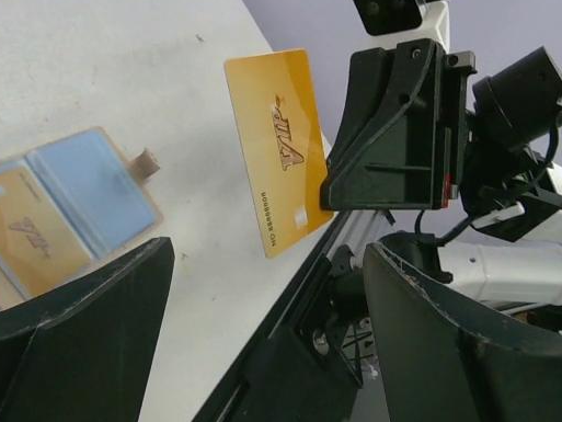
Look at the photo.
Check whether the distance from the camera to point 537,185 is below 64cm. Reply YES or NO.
YES
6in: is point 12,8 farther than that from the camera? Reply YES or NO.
YES
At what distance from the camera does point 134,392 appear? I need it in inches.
4.6in.
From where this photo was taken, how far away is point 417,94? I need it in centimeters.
25.2cm.
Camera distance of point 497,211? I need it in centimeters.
Looks like 34.1cm.
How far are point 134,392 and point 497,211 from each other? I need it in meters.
0.313m
